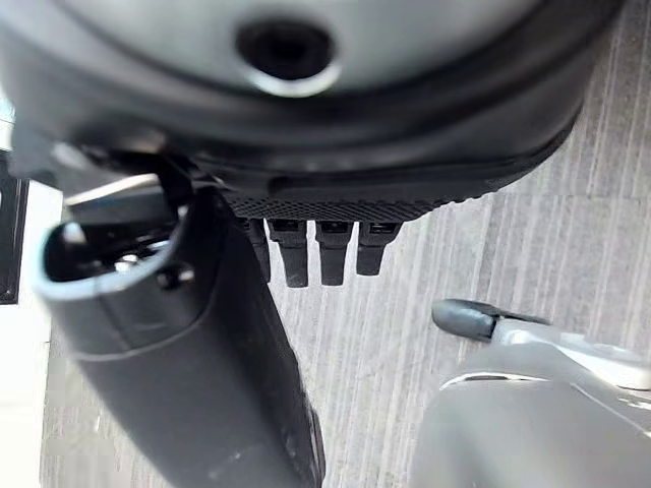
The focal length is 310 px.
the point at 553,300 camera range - 53.7 cm
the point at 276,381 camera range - 6.3 cm
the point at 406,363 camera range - 64.1 cm
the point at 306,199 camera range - 7.7 cm
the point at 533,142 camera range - 6.6 cm
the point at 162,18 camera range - 3.8 cm
